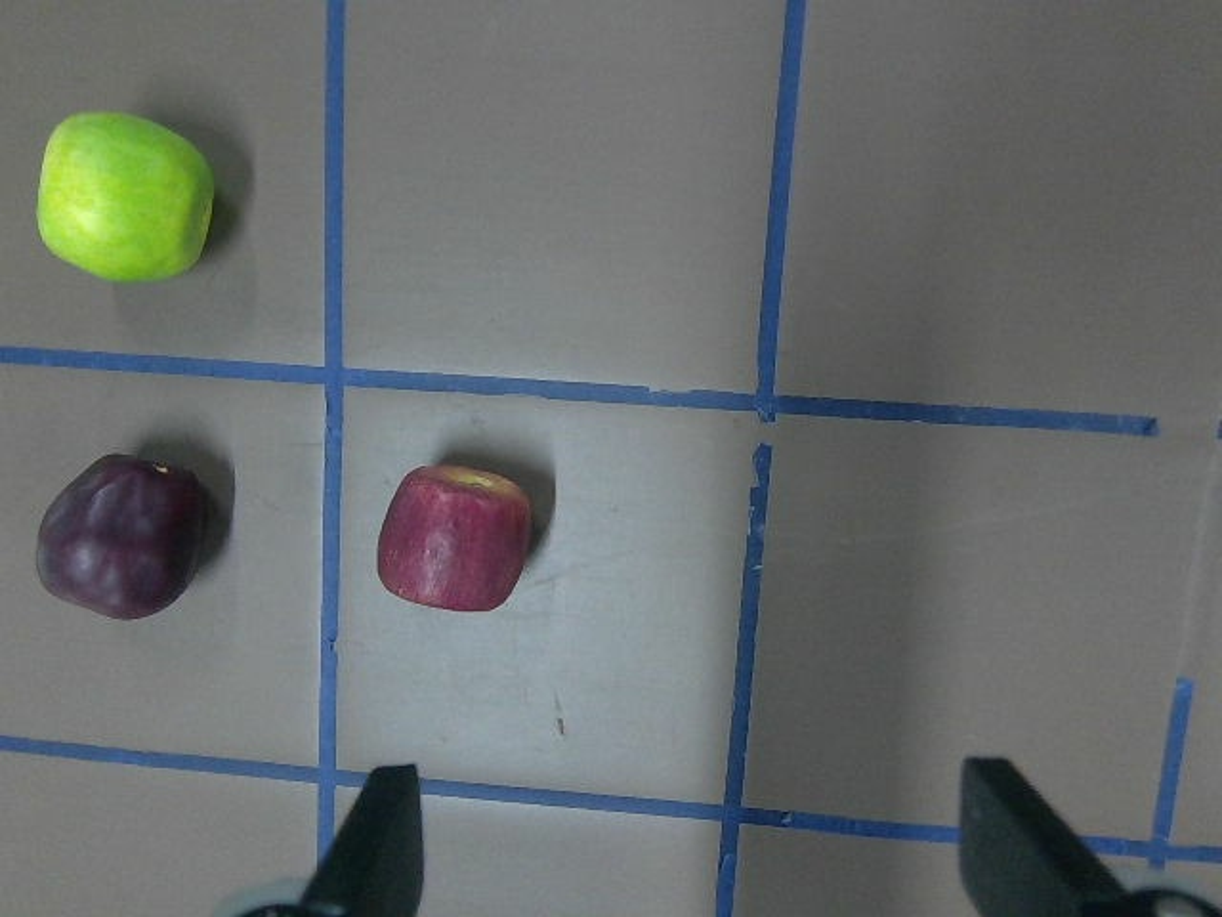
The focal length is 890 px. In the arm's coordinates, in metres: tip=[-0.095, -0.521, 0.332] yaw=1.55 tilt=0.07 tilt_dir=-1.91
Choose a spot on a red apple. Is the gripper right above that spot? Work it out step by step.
Red apple: at (455, 541)
Where the gripper would land: (681, 509)
Error right in the picture ≈ -0.110 m
Error up in the picture ≈ -0.004 m
Picture right, in the arm's axes = (cos(yaw), sin(yaw)) = (cos(1.55), sin(1.55)) = (0.021, 1.000)
Picture up, in the arm's axes = (-sin(yaw), cos(yaw)) = (-1.000, 0.021)
Move = error right × picture right + error up × picture up = -0.110 × (0.021, 1.000) + (-0.004) × (-1.000, 0.021) = (0.002, -0.110) m
New position = tip + move = (-0.095, -0.521) + (0.002, -0.110) = (-0.093, -0.631) m
Distance to move = √(0.002² + (-0.110)²) = 0.110 m
Lined up (within 0.02 m)? 0.110 ≥ 0.02, so no
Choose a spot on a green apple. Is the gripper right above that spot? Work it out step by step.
Green apple: at (125, 197)
Where the gripper would land: (681, 509)
Error right in the picture ≈ -0.260 m
Error up in the picture ≈ 0.164 m
Picture right, in the arm's axes = (cos(yaw), sin(yaw)) = (cos(1.55), sin(1.55)) = (0.021, 1.000)
Picture up, in the arm's axes = (-sin(yaw), cos(yaw)) = (-1.000, 0.021)
Move = error right × picture right + error up × picture up = -0.260 × (0.021, 1.000) + 0.164 × (-1.000, 0.021) = (-0.169, -0.257) m
New position = tip + move = (-0.095, -0.521) + (-0.169, -0.257) = (-0.264, -0.778) m
Distance to move = √((-0.169)² + (-0.257)²) = 0.308 m
Lined up (within 0.02 m)? 0.308 ≥ 0.02, so no
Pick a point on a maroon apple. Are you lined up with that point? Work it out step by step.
Maroon apple: at (121, 537)
Where the gripper would land: (681, 509)
Error right in the picture ≈ -0.286 m
Error up in the picture ≈ -0.002 m
Picture right, in the arm's axes = (cos(yaw), sin(yaw)) = (cos(1.55), sin(1.55)) = (0.021, 1.000)
Picture up, in the arm's axes = (-sin(yaw), cos(yaw)) = (-1.000, 0.021)
Move = error right × picture right + error up × picture up = -0.286 × (0.021, 1.000) + (-0.002) × (-1.000, 0.021) = (-0.004, -0.286) m
New position = tip + move = (-0.095, -0.521) + (-0.004, -0.286) = (-0.099, -0.807) m
Distance to move = √((-0.004)² + (-0.286)²) = 0.286 m
Lined up (within 0.02 m)? 0.286 ≥ 0.02, so no
